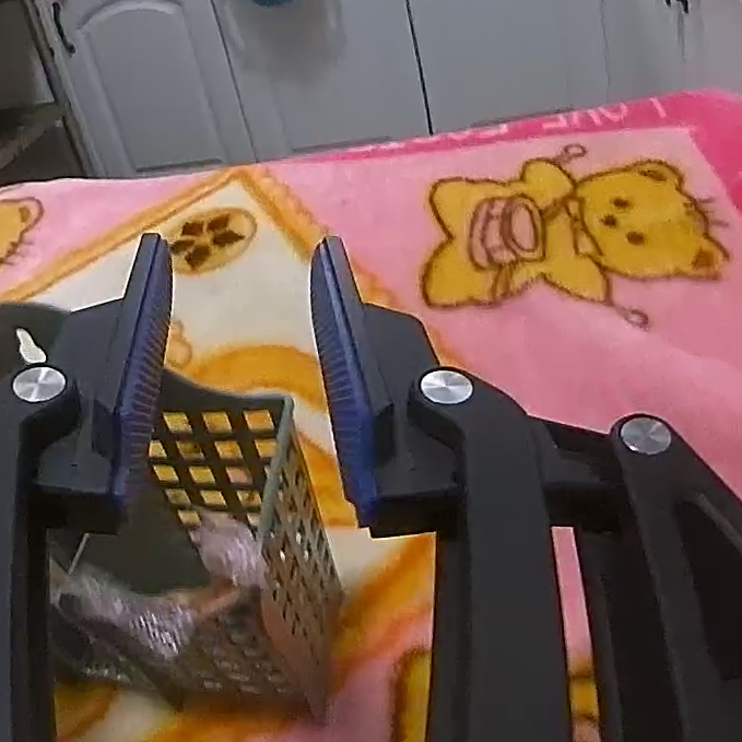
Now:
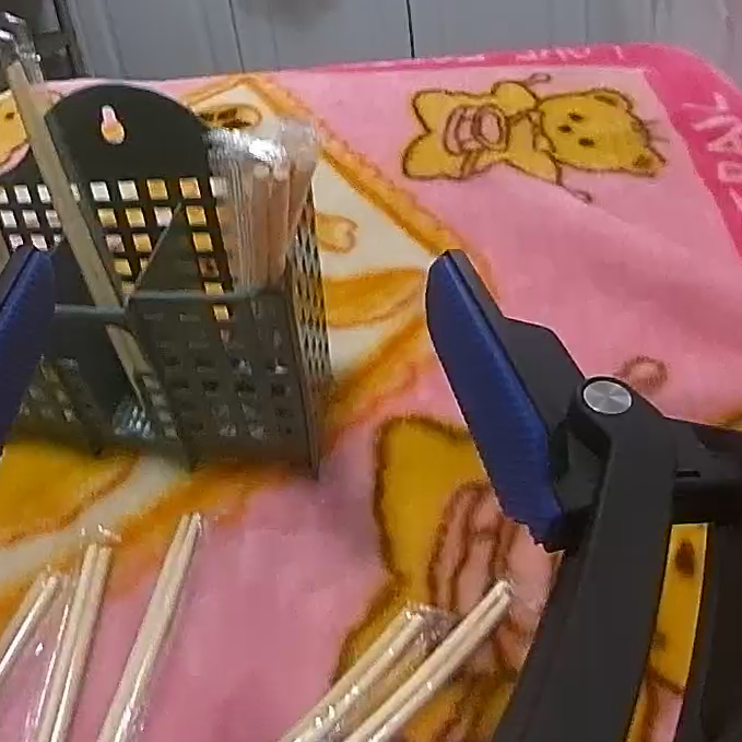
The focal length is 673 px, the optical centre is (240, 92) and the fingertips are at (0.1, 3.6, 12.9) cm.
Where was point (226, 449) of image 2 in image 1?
[211, 697]
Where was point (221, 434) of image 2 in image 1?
[200, 685]
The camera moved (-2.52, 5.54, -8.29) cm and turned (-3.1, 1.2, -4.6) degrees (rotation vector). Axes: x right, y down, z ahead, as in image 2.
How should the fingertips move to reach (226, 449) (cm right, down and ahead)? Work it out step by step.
Same point in image 1: (211, 697)
Lens distortion: too large to triangulate
Depth ≈ 27.0 cm
Right of the camera ≈ -0.6 cm
Down from the camera ≈ 15.9 cm
From the fingertips = (right, down, depth) - fingertips = (-0.6, 15.9, 27.0) - (0.1, 3.6, 12.9) = (-0.7, 12.3, 14.1) cm
Between the fingers? no
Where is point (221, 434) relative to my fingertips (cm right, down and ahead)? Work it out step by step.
Same point in image 1: (200, 685)
Lens distortion: too large to triangulate
Depth ≈ 26.5 cm
Right of the camera ≈ -0.8 cm
Down from the camera ≈ 14.8 cm
From the fingertips = (right, down, depth) - fingertips = (-0.8, 14.8, 26.5) - (0.1, 3.6, 12.9) = (-0.9, 11.2, 13.6) cm
Between the fingers? no
